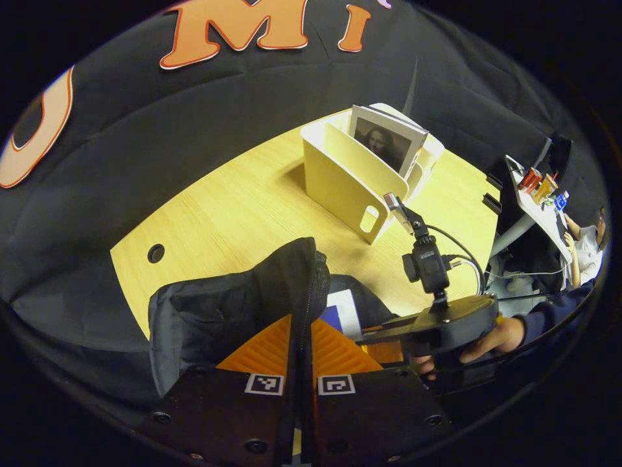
Q: is point (346, 366) behind point (439, 151) depth-wise
Answer yes or no.
A: No
Q: How far is point (203, 247) from me, looking through this camera? Answer in centimetres. Digits only.
A: 41.5
Q: Q: distance between point (203, 247) and point (257, 91)? Answer in centimetres. Digits only.
A: 48.5
Q: Check if point (257, 91) is closer to camera than point (381, 291). Answer yes or no.
A: No
